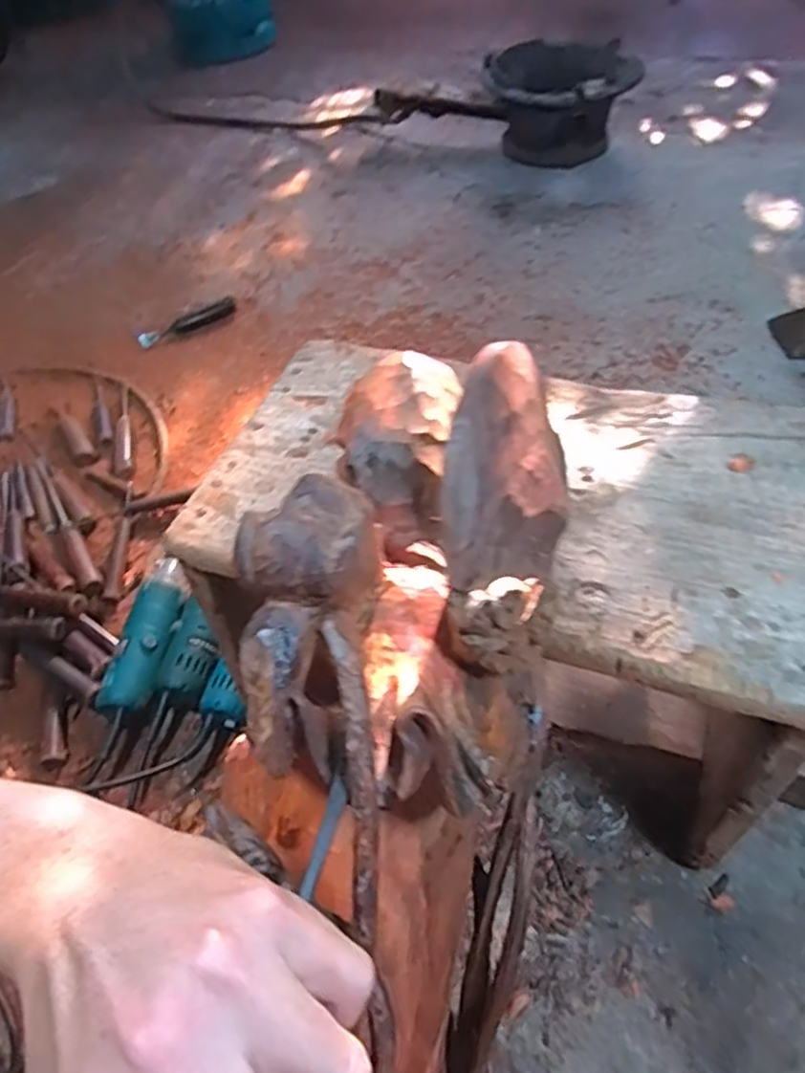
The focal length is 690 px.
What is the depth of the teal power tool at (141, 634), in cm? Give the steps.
Edge pixels: (173, 558), (112, 709)
Physical size across the line of sight ≈ 17.0 cm
Apparent size = √((173 − 112)² + (709 − 558)²) = 163 px
Distance from the camera = focal length × physical size / apparent size = 690 × 17.0 / 163 = 72.0 cm
